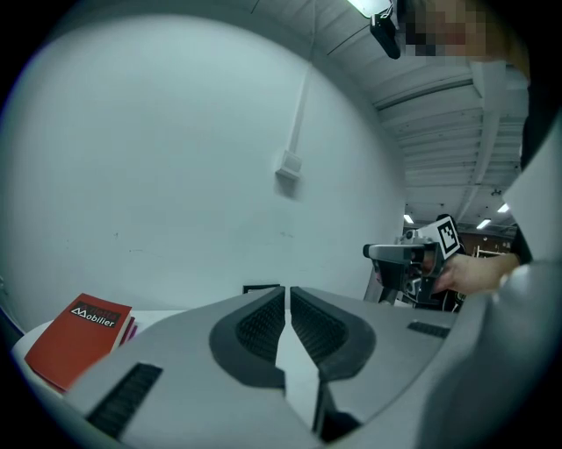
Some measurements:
depth of the surface at (x=219, y=254) - 40.9 cm
camera-to-surface at (x=178, y=245) distance - 34.4 cm
measured depth of the surface at (x=353, y=177) - 74.4 cm
the surface at (x=335, y=289) camera range - 73.5 cm
depth reading for the surface at (x=267, y=162) - 46.7 cm
the surface at (x=351, y=193) z-depth - 74.1 cm
the surface at (x=218, y=298) camera depth - 40.8 cm
